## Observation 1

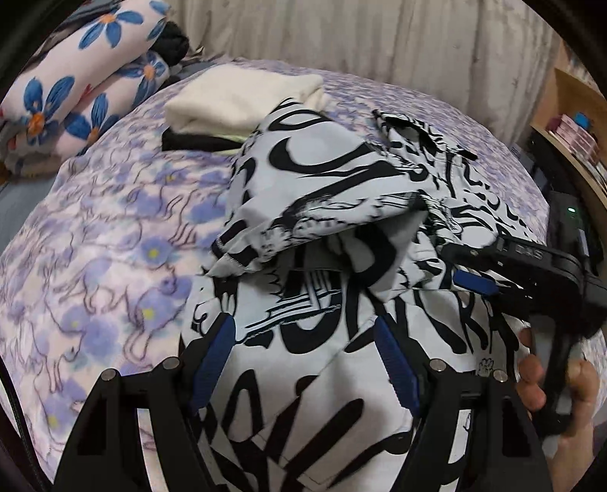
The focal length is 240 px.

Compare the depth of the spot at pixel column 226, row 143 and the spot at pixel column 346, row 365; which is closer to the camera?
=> The spot at pixel column 346, row 365
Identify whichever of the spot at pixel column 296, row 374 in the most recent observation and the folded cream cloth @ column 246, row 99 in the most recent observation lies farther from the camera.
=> The folded cream cloth @ column 246, row 99 in the most recent observation
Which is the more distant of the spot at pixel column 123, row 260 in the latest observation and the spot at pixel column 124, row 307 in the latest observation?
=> The spot at pixel column 123, row 260 in the latest observation
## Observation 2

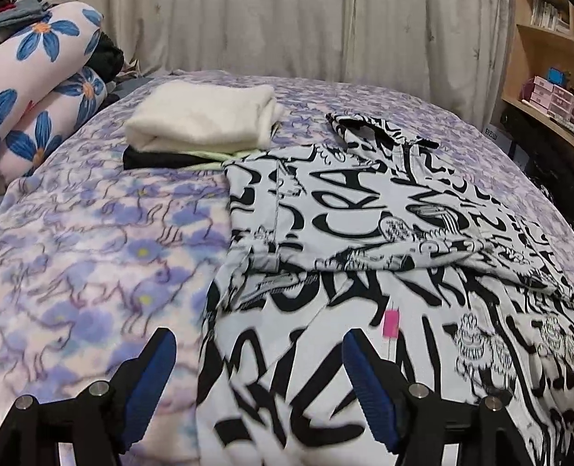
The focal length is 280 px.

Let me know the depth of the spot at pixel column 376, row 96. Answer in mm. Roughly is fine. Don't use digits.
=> One thousand fifty-one millimetres
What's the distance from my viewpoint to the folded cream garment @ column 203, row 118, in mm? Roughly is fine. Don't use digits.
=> Four hundred sixty-five millimetres
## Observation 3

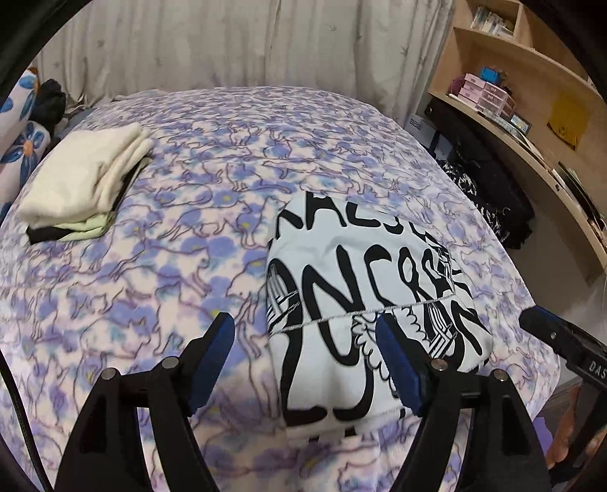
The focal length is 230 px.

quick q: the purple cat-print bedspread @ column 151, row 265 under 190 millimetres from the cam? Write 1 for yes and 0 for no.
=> 0
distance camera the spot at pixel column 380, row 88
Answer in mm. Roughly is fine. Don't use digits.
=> Nine hundred twenty-one millimetres
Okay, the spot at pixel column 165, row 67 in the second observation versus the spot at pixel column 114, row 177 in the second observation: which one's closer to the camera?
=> The spot at pixel column 114, row 177 in the second observation
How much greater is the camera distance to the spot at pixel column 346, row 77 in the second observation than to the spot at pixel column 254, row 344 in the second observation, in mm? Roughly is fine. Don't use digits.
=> One thousand fifty-five millimetres
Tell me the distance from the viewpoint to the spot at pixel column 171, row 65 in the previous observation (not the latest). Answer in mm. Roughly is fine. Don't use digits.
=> One thousand one hundred sixty-eight millimetres
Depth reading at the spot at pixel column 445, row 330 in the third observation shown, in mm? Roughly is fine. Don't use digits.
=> Two hundred forty-three millimetres
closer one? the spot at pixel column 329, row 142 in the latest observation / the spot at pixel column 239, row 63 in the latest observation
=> The spot at pixel column 329, row 142 in the latest observation
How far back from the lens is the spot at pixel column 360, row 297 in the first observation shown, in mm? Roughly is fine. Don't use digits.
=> Two hundred five millimetres
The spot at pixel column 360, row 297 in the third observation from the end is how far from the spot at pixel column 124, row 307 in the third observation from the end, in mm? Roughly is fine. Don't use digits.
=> Two hundred twenty millimetres
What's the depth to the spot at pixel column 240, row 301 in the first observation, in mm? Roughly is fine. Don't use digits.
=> One hundred ninety millimetres
